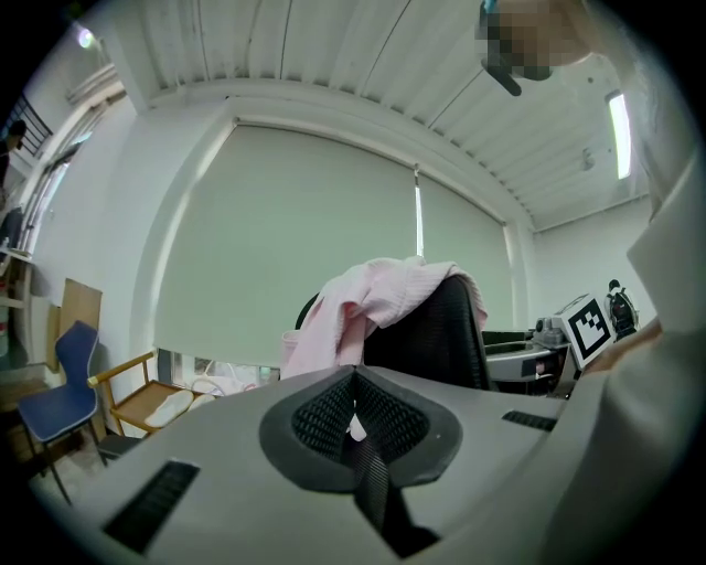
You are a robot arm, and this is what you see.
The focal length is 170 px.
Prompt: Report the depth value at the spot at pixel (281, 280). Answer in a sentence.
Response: The camera is separated from the spot at pixel (281, 280) by 0.952 m.

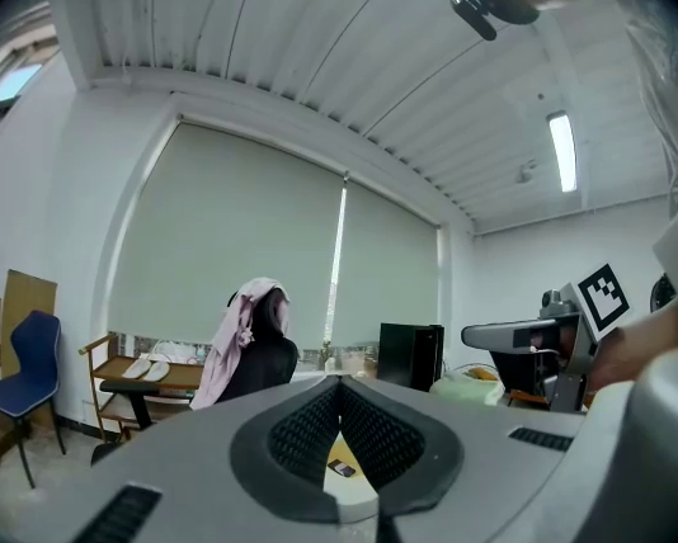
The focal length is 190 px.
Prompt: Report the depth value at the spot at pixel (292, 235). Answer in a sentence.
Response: The camera is separated from the spot at pixel (292, 235) by 1.653 m.

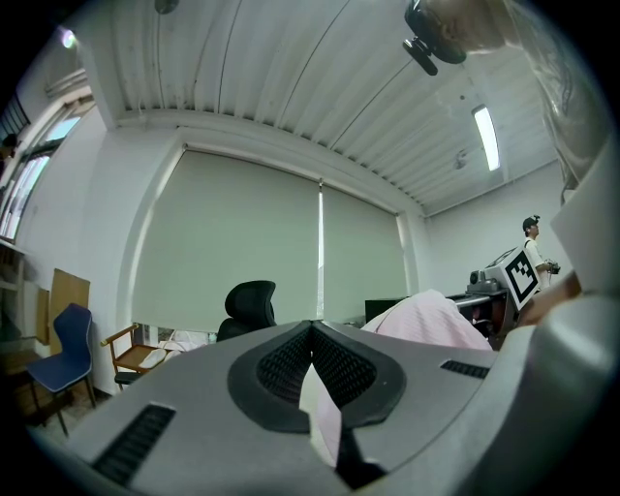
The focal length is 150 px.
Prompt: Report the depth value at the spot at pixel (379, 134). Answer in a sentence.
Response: The camera is separated from the spot at pixel (379, 134) by 1.505 m.

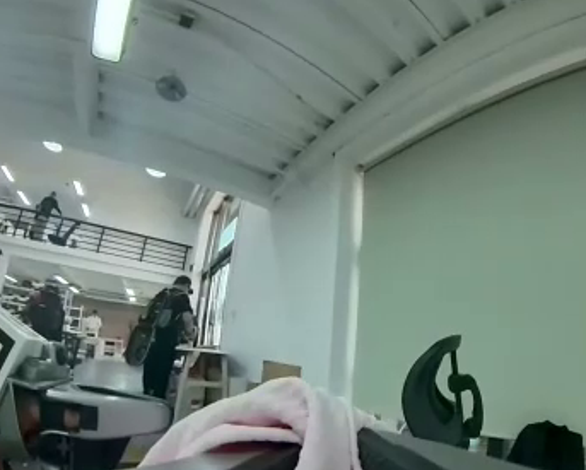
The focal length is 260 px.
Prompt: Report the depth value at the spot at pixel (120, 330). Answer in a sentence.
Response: The camera is separated from the spot at pixel (120, 330) by 6.277 m.

